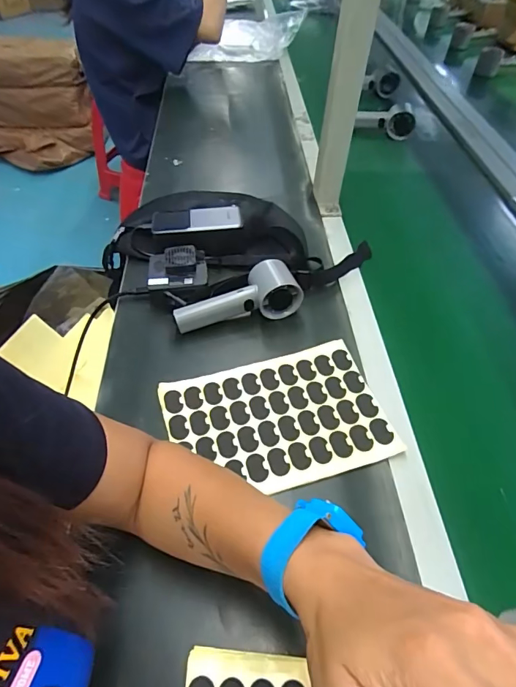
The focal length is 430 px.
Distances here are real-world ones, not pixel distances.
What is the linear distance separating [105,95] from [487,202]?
1050 millimetres

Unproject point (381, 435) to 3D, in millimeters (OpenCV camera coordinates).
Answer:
(125, 94, 441)

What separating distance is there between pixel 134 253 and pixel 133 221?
4.8cm

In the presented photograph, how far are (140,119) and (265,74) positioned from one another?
0.362 m

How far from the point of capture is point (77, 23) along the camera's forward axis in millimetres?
1123

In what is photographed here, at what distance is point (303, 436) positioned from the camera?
0.445 m

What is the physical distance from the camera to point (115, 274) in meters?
0.703

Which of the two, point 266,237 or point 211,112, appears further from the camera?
point 211,112

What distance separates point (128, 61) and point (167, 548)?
3.899 feet

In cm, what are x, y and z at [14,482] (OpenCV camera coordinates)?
(-12.1, 6.9, 21.3)

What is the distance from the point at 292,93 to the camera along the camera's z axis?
1.096 metres

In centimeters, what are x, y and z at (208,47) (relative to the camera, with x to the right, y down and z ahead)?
(-14.3, -86.2, 123.3)

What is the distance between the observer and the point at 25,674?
0.214 meters

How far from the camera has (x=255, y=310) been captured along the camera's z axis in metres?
0.554

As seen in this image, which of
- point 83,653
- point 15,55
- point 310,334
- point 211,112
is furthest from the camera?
point 15,55

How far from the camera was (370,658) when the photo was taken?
155mm

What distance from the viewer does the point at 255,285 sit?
0.538 metres

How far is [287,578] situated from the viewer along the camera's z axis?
0.718ft

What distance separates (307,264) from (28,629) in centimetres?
50.1

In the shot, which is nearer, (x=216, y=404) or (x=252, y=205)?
(x=216, y=404)

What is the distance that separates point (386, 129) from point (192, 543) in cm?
91.7

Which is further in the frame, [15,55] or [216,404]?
[15,55]

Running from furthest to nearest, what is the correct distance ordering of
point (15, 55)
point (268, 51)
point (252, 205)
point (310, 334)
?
1. point (15, 55)
2. point (268, 51)
3. point (252, 205)
4. point (310, 334)
